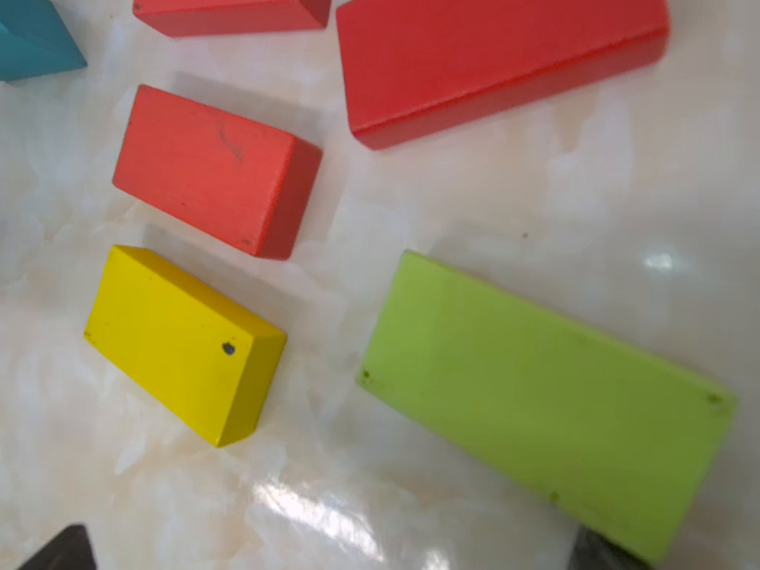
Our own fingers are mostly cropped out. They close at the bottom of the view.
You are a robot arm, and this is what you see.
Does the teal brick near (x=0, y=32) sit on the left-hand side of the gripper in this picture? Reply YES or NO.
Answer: YES
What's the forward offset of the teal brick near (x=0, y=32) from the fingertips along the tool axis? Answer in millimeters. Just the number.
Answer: 113
